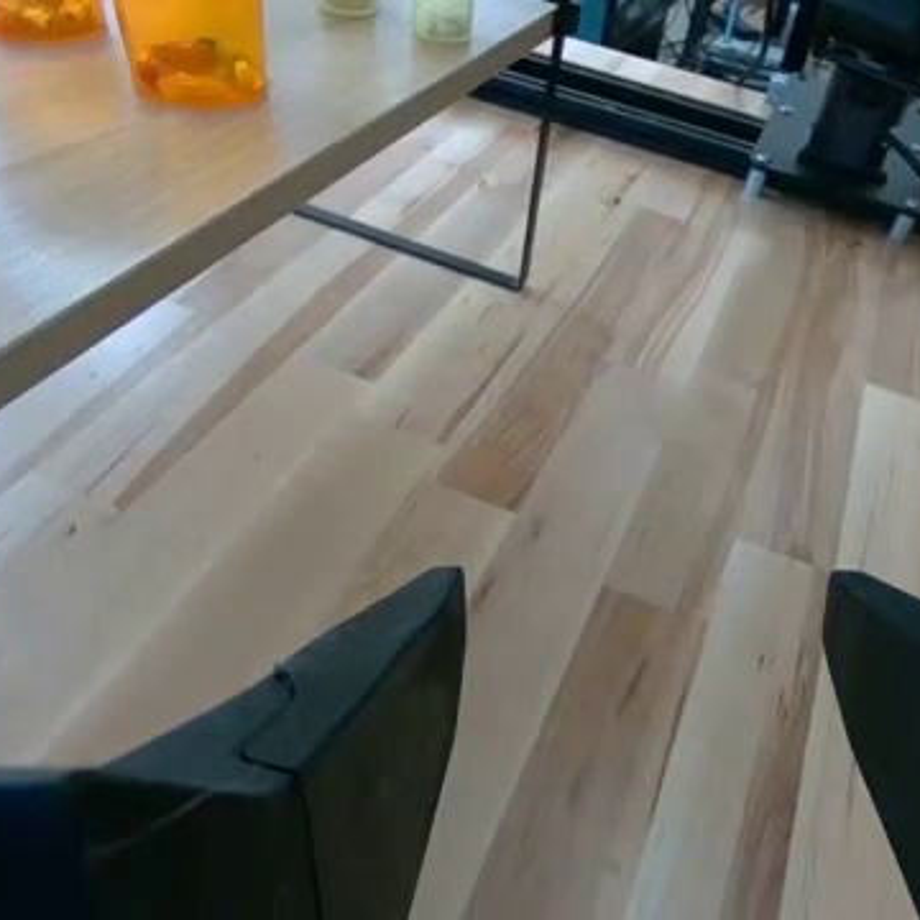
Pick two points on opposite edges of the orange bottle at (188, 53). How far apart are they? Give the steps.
True size ~ 3.8 cm
Edge pixels: (126, 53), (264, 53)
Size in pixels = 264 - 126 = 138 px
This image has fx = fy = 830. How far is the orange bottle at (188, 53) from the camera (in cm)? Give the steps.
Distance = focal length * true size / size in pixels = 830 * 3.8 / 138 = 22.9 cm
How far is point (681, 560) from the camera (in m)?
0.34
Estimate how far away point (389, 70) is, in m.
0.29
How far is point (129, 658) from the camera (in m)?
0.27
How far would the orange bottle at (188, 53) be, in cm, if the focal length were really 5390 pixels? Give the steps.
Distance = focal length * true size / size in pixels = 5390 * 3.8 / 138 = 148.4 cm
